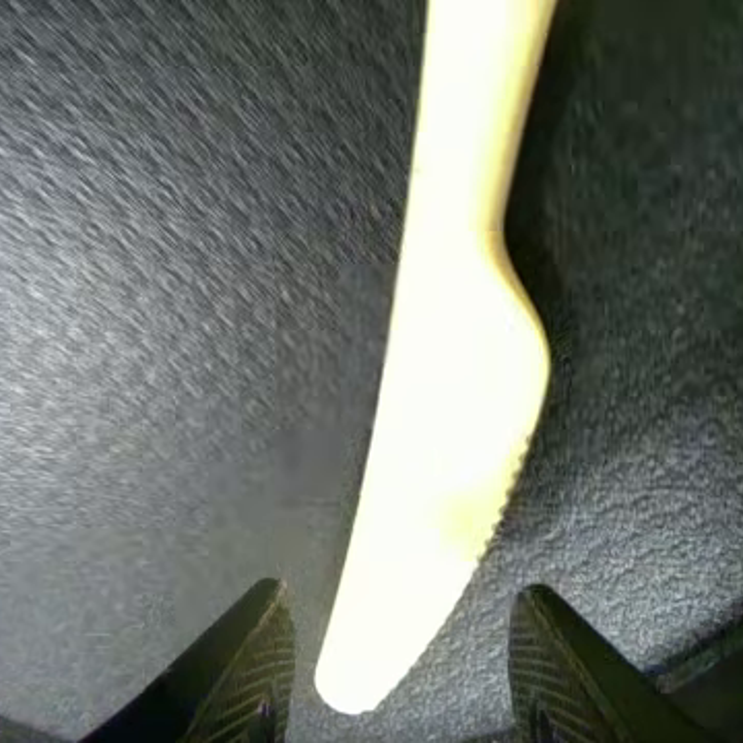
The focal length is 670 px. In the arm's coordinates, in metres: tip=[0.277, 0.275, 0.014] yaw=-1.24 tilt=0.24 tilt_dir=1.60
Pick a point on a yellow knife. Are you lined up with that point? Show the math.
Yellow knife: at (448, 353)
Spot straight below the gripper: (423, 544)
Gap right in the picture: about 0.003 m
Gap up in the picture: about 0.034 m
Picture right, in the arm's axes = (cos(yaw), sin(yaw)) = (cos(-1.24), sin(-1.24)) = (0.325, -0.946)
Picture up, in the arm's axes = (-sin(yaw), cos(yaw)) = (0.946, 0.325)
Move = gap right * picture right + gap up * picture up = 0.003 * (0.325, -0.946) + 0.034 * (0.946, 0.325) = (0.033, 0.008) m
Target = tip + move = (0.277, 0.275) + (0.033, 0.008) = (0.310, 0.283) m
Distance to move = sqrt(0.033^2 + 0.008^2) = 0.034 m
Lined up (within 0.02 m)? 0.034 >= 0.02, so no
